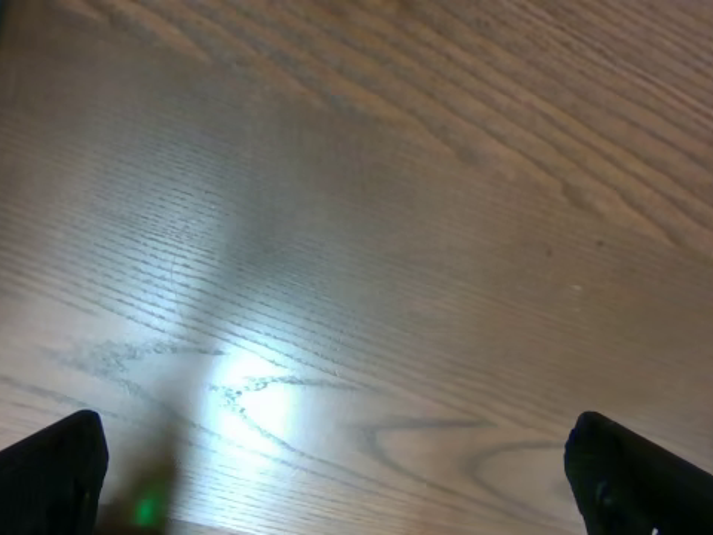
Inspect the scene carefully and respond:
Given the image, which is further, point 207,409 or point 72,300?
point 207,409

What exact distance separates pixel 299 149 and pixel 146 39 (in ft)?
0.348

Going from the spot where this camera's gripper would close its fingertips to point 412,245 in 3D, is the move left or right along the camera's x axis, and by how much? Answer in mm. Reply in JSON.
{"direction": "right", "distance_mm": 43}

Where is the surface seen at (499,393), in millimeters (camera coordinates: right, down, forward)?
(114, 100, 389)

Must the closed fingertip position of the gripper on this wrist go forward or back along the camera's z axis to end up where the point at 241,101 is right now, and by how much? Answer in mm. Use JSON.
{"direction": "forward", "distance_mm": 192}

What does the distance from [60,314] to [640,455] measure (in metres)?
0.342

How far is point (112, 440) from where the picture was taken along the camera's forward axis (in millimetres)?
354

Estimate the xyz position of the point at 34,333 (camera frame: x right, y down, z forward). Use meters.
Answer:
(-0.220, 0.045, 0.317)

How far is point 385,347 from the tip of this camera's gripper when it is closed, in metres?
0.267

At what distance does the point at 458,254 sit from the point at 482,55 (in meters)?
0.129

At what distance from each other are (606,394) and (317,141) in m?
0.313

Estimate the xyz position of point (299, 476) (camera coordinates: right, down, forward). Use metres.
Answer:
(-0.047, 0.170, 0.390)

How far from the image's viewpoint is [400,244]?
333mm

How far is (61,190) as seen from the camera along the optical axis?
0.289 m

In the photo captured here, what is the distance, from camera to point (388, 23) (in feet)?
0.932

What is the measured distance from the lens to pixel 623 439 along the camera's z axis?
0.079 metres

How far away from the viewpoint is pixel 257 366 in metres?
0.350

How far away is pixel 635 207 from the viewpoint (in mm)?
349

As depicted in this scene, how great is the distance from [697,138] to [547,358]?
7.33 inches

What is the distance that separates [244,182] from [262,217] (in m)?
0.026

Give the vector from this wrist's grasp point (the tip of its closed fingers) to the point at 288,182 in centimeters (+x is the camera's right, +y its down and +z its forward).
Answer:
(-3.8, -8.9, 21.3)

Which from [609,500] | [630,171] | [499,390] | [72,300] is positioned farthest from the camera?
[499,390]

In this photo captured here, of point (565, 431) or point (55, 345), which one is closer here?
point (55, 345)

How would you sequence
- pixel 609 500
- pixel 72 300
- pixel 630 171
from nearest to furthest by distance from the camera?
pixel 609 500 < pixel 72 300 < pixel 630 171

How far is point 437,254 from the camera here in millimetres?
340

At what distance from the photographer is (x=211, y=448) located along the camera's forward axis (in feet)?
1.209
